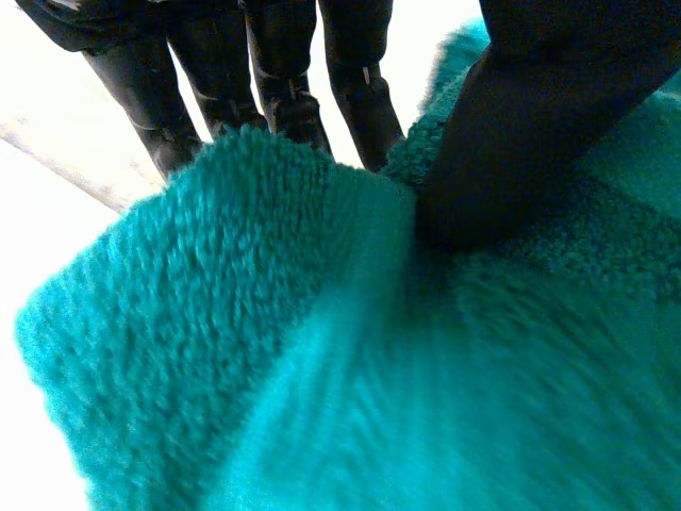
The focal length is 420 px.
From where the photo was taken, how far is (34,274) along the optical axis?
358mm

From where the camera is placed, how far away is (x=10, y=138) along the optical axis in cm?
42.6

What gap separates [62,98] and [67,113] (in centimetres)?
1.5

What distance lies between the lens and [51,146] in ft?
1.405

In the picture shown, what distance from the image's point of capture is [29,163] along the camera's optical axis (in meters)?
0.414

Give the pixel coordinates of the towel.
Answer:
[298, 351]

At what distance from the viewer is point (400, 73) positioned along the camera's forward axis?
1.410 ft

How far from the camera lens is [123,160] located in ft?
1.421

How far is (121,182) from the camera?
17.20 inches

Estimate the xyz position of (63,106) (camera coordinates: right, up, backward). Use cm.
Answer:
(-28.4, 15.5, -42.2)

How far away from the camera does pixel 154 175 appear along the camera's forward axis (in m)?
0.437

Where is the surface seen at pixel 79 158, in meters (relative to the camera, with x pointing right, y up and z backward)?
(-0.273, 0.105, -0.431)
